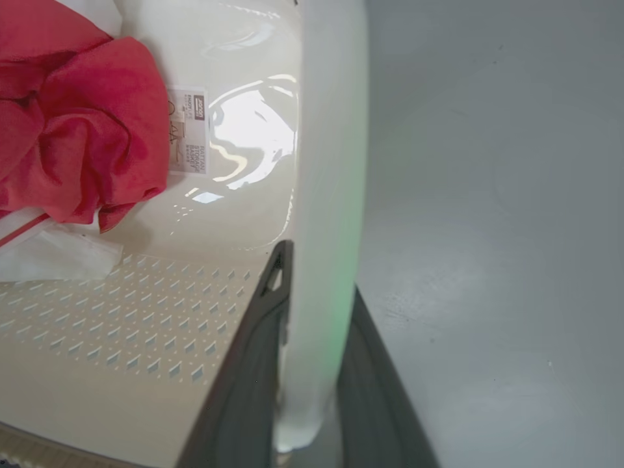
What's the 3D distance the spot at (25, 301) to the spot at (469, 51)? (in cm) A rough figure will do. 32 cm
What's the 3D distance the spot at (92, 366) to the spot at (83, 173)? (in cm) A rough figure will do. 12 cm
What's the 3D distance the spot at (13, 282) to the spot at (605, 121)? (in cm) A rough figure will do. 40 cm
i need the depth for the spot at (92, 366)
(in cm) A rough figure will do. 17 cm
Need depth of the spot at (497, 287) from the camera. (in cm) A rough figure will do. 25 cm
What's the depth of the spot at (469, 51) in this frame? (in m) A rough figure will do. 0.19 m
